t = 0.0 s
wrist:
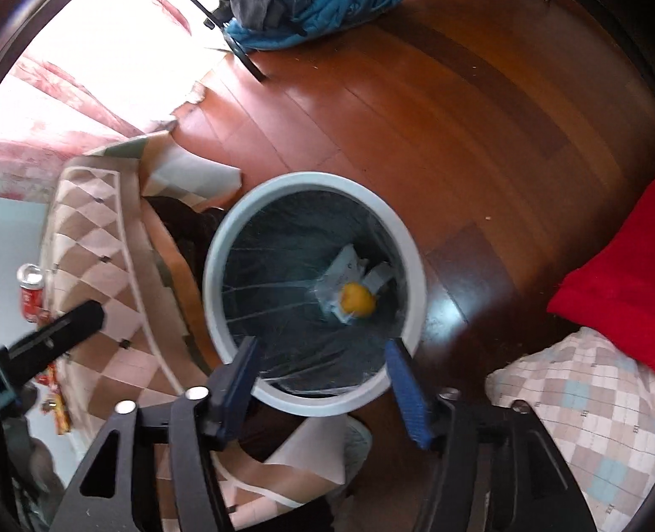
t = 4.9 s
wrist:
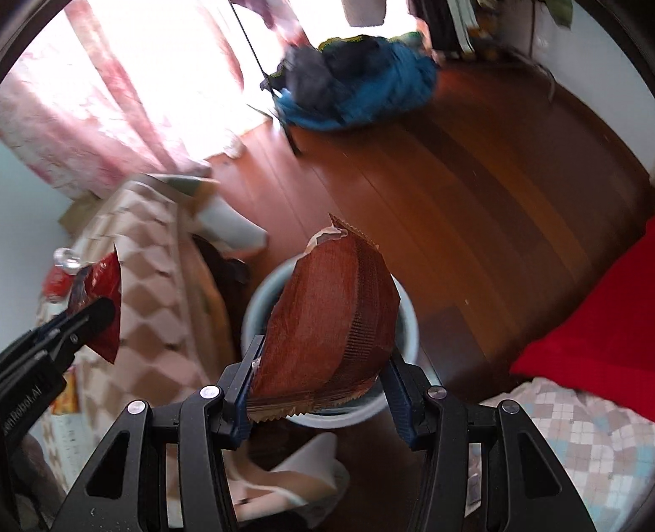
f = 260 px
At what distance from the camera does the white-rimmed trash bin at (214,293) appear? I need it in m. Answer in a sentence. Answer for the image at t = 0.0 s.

In camera coordinates, the white-rimmed trash bin at (214,293) has a depth of 0.289 m.

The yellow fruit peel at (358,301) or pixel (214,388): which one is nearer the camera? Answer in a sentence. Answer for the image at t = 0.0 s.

Of the yellow fruit peel at (358,301) and pixel (214,388), nearest the camera position is pixel (214,388).

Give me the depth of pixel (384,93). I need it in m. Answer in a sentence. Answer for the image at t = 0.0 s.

The distance from the camera to pixel (384,93) is 0.499 m.

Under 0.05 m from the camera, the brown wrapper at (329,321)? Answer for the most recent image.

No.

